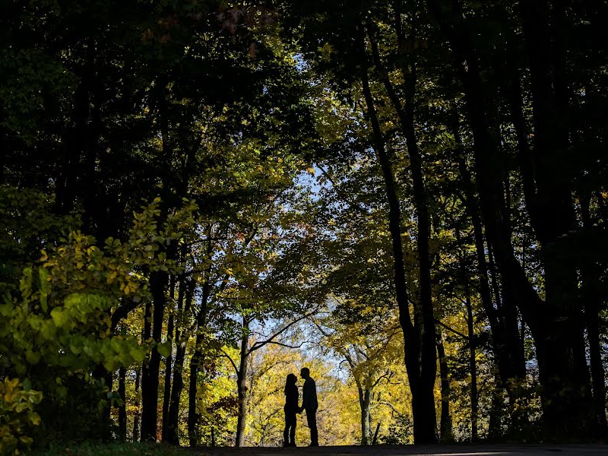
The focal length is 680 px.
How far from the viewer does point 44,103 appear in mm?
14022

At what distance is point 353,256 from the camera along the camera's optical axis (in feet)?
75.4

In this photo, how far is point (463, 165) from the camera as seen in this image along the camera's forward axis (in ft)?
65.9

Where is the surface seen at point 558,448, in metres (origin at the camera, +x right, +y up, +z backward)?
(3.22, -2.79, -8.61)

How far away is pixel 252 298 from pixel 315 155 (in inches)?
356

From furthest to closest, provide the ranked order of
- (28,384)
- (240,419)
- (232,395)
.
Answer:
1. (232,395)
2. (240,419)
3. (28,384)

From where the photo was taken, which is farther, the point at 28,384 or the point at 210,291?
the point at 210,291

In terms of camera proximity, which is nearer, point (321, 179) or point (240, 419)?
point (321, 179)

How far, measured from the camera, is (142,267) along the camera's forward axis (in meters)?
20.8

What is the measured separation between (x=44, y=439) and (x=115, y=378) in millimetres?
20905

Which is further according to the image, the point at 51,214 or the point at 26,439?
the point at 51,214

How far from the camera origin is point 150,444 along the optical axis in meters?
8.17

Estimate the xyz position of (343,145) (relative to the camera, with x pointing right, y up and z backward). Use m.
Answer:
(1.00, 2.10, -17.31)

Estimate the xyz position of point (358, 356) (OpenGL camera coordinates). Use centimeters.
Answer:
(350, -829, -4376)

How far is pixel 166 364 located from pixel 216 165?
951 centimetres

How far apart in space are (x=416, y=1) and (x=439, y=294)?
1317cm

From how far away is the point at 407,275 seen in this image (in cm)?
2350

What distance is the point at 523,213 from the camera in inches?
841

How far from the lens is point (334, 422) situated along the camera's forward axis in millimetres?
78981

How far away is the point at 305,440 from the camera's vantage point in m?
60.8

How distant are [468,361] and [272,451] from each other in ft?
48.3

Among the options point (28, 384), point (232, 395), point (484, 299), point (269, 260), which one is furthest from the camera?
point (232, 395)

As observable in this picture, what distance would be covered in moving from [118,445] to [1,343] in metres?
1.86
